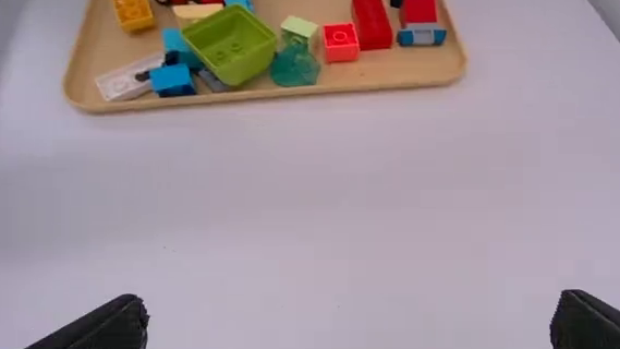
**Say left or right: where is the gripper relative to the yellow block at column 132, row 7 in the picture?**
right

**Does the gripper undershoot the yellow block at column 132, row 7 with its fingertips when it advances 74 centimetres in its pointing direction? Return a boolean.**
false

